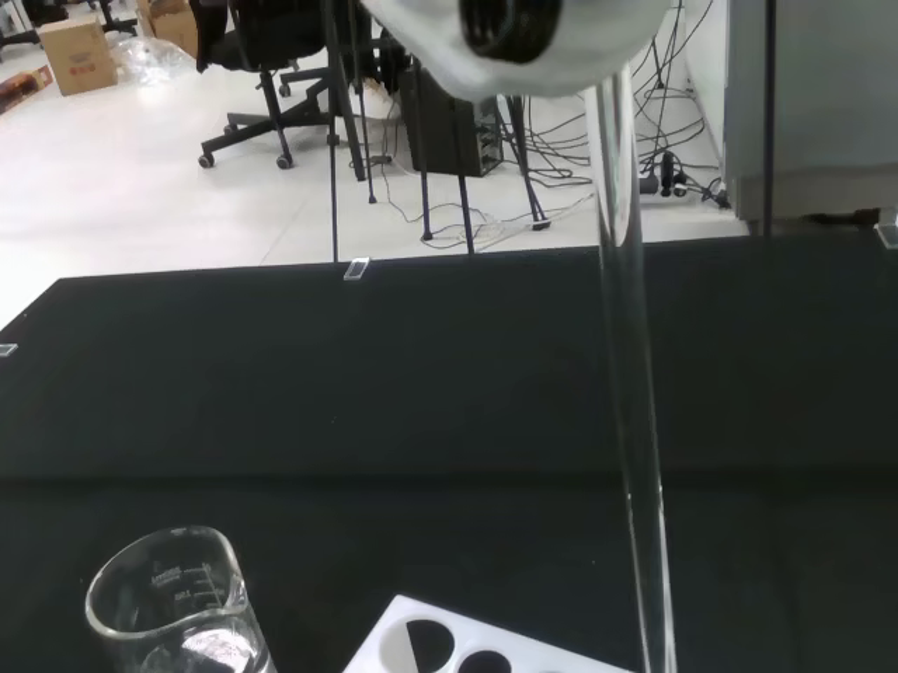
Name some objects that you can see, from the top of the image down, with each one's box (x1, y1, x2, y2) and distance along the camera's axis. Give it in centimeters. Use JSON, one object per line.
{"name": "black office chair", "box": [189, 0, 365, 181], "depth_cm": 312.3}
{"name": "cardboard box", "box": [38, 15, 118, 95], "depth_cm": 470.5}
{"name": "clear plastic bag", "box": [111, 36, 196, 86], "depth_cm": 486.2}
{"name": "cardboard box", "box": [0, 66, 53, 114], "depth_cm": 483.8}
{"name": "black computer tower", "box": [400, 70, 504, 177], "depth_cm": 297.5}
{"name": "black tripod", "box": [498, 97, 550, 231], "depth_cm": 261.0}
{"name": "glass beaker", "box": [86, 526, 275, 673], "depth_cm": 44.0}

